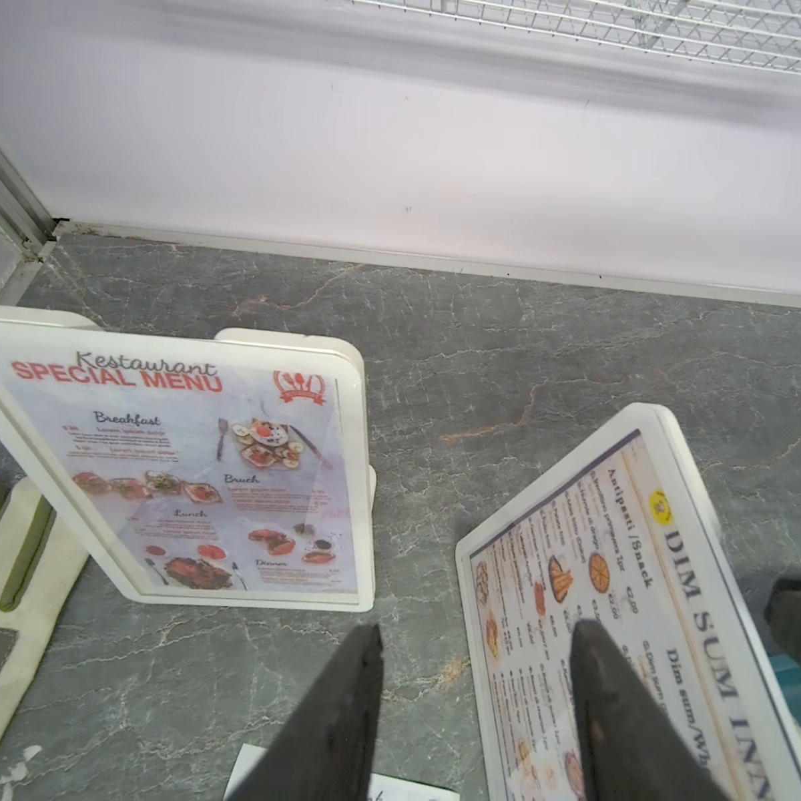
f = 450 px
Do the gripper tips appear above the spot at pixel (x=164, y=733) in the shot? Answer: yes
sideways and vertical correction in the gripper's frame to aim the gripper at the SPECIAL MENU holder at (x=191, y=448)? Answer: left by 131 mm; down by 30 mm
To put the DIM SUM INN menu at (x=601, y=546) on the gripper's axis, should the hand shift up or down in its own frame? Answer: down
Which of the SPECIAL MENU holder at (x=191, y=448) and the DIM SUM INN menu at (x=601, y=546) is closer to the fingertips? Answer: the DIM SUM INN menu
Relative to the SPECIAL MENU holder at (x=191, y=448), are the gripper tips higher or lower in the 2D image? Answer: lower
